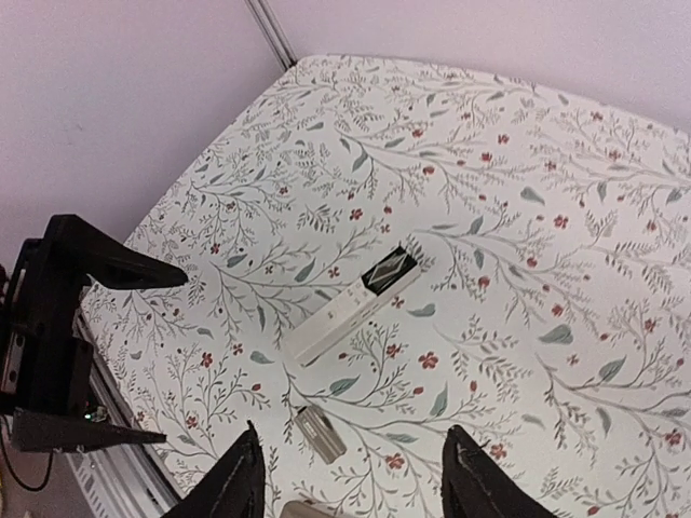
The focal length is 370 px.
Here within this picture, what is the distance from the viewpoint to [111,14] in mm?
451

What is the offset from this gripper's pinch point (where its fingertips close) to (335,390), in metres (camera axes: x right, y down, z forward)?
(-0.012, 0.075, 0.242)

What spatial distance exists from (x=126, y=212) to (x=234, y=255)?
0.335 meters

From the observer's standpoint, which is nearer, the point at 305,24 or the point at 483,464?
the point at 483,464

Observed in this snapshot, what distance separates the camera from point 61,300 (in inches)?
6.47

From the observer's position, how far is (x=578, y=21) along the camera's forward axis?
0.341 metres

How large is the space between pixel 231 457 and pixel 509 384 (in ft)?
0.898

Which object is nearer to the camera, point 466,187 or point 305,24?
point 466,187

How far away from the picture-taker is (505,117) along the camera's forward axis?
442mm

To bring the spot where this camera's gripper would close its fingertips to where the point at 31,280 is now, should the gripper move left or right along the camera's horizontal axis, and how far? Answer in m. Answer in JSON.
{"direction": "left", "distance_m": 0.170}

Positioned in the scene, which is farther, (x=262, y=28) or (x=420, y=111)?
(x=262, y=28)

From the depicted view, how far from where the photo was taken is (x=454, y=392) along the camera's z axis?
11.73 inches

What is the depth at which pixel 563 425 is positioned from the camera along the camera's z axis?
0.248 metres

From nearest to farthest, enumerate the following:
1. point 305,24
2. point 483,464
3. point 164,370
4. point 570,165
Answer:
point 483,464 < point 570,165 < point 164,370 < point 305,24

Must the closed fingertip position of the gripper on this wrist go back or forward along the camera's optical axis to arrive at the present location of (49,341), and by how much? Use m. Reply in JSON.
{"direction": "forward", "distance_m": 0.060}

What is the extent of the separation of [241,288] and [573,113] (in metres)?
0.496

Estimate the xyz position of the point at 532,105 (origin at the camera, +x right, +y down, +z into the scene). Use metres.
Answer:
(0.258, -0.210, 0.438)

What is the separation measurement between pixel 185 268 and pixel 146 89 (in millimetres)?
364

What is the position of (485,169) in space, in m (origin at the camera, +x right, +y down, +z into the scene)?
(0.164, -0.102, 0.408)

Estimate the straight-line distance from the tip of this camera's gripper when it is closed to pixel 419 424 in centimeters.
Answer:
22.9

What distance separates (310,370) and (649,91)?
555 millimetres

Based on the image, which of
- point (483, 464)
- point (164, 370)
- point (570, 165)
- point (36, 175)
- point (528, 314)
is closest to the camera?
point (483, 464)

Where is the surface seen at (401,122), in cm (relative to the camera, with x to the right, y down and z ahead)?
(7.8, -19.2, 50.1)

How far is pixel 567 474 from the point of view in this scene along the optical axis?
22.5cm

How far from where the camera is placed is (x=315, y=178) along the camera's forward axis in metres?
0.499

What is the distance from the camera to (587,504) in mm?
205

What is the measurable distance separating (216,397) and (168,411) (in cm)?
7.6
